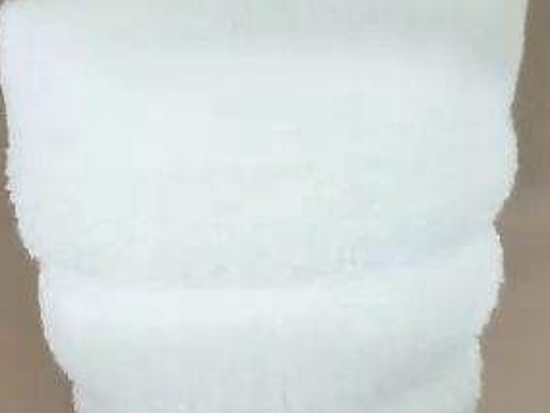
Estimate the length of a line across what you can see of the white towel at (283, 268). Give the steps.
Real span ≈ 6.6 cm
Edges: (27, 251), (500, 284)
Apparent span = √((500 - 27)² + (284 - 251)²) = 474 px
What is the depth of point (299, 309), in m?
0.08
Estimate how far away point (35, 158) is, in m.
0.09
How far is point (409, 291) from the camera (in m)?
0.09
